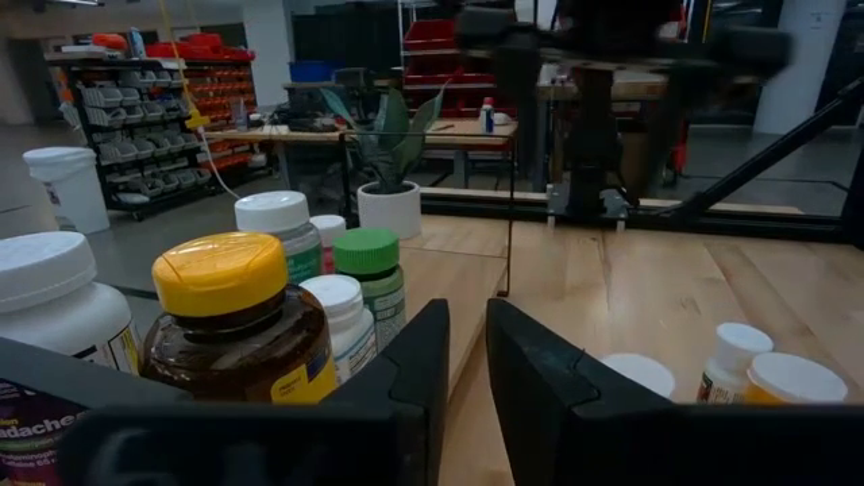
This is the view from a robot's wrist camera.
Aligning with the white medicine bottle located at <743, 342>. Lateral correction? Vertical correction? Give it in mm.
201 mm to the right, 108 mm down
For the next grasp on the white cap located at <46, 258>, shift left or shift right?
left
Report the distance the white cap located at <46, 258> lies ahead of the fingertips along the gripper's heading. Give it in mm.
73 mm
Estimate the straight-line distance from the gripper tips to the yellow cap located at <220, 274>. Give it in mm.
95 mm
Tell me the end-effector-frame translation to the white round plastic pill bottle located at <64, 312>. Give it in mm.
174 mm to the left, 37 mm down, 72 mm forward
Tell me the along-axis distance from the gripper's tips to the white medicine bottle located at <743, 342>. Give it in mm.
162 mm
